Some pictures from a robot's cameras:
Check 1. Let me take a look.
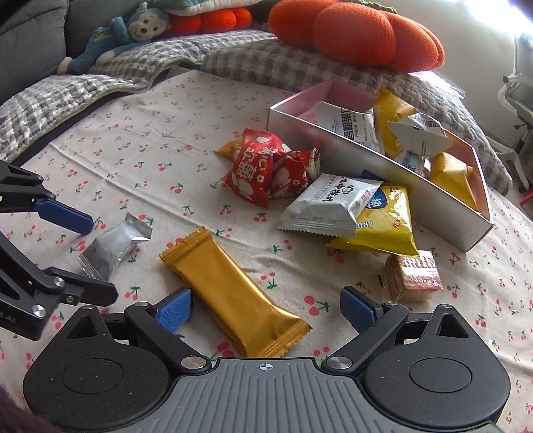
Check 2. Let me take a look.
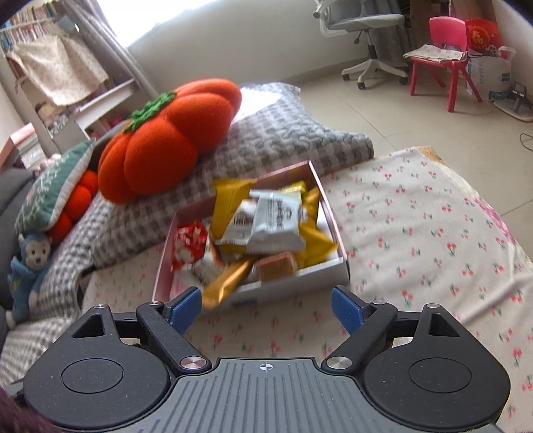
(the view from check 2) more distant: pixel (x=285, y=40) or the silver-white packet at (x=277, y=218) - Pixel (x=285, y=40).
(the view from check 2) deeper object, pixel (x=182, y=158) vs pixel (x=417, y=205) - Pixel (x=182, y=158).
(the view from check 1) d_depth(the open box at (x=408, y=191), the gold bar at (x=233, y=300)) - 5.7 cm.
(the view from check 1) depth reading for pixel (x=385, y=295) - 15.9 cm.
